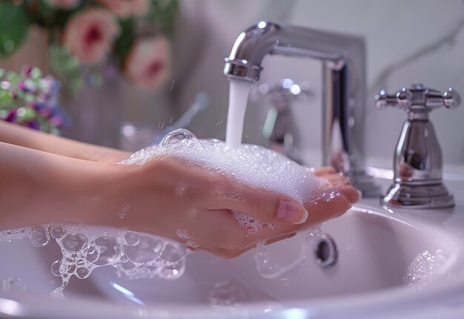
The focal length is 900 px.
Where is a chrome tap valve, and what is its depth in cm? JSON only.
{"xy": [418, 149], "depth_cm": 69.4}
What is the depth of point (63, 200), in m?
0.60
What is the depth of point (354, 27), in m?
0.92
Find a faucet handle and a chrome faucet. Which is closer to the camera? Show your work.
Faucet handle: pixel (419, 98), depth ≈ 68.5 cm
Chrome faucet: pixel (333, 90), depth ≈ 78.9 cm
Comparison: 68.5 < 78.9
Closer to the camera: faucet handle
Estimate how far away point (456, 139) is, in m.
0.82
